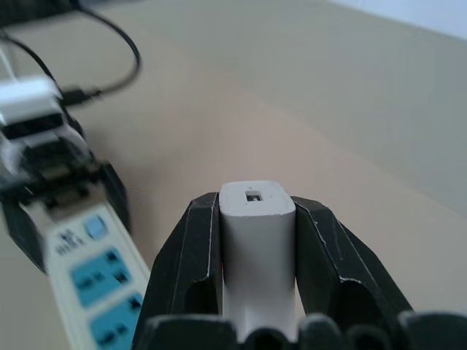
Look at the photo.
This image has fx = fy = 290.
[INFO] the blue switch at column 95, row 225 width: 15 millimeters
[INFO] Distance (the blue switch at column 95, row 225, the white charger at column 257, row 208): 195 millimeters
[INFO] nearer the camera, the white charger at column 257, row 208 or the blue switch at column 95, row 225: the white charger
